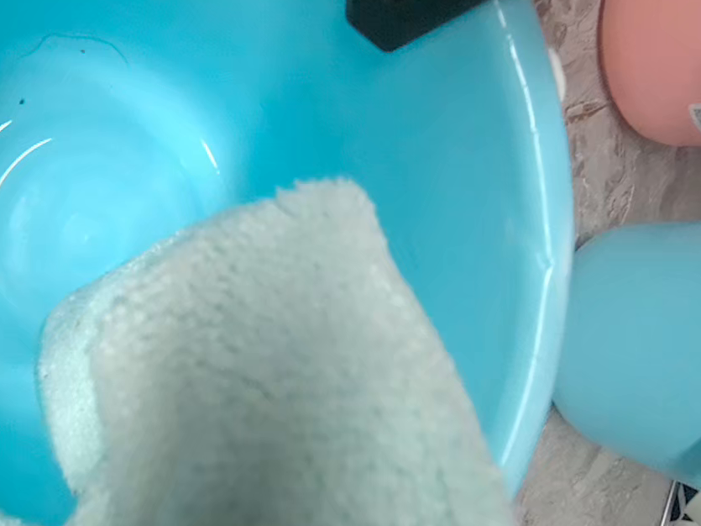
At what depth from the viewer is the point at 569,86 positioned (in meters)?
0.495

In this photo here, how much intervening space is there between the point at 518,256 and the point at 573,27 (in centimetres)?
39.4

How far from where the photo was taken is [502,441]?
15.3 cm

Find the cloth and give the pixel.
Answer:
(266,450)

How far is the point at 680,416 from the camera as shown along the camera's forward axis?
0.387 m

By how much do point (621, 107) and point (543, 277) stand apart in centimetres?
41.9

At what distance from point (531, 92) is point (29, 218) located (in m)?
0.202

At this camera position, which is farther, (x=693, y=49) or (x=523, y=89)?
(x=693, y=49)

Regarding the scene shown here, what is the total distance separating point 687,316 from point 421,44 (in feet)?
1.022

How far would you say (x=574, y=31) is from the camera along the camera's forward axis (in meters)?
0.491

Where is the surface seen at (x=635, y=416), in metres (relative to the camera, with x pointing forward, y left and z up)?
(0.416, -0.190, -0.099)

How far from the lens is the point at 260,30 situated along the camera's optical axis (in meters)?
0.200

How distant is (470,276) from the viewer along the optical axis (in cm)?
17.1

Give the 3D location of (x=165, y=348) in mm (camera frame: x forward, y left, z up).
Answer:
(87, 30, -13)

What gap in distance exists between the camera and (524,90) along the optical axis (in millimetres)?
151

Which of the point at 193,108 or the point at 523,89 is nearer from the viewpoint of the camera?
the point at 523,89

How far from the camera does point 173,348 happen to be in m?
0.087
